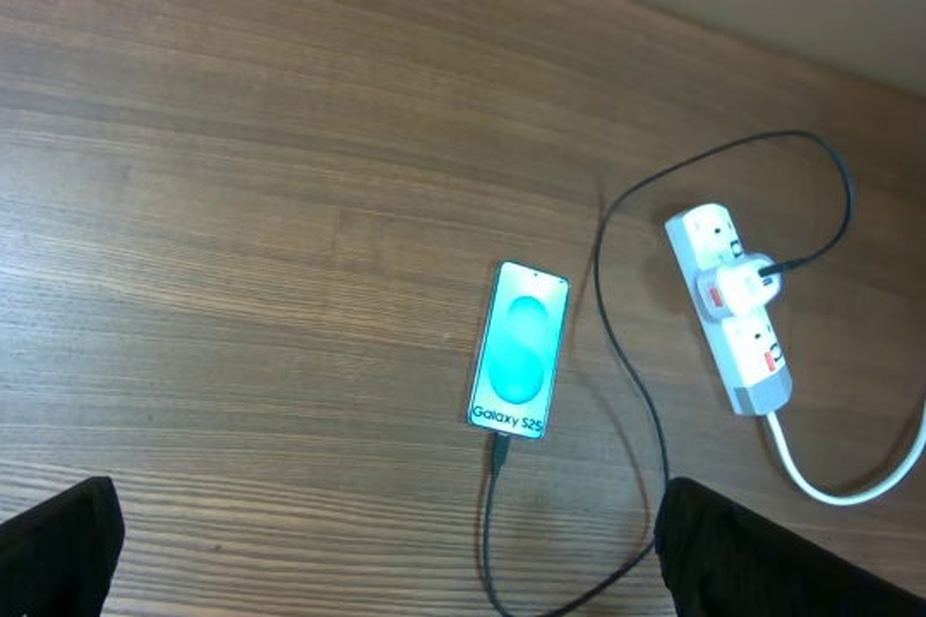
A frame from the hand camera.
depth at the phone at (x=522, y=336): 48.3cm
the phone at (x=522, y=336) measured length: 14.5cm
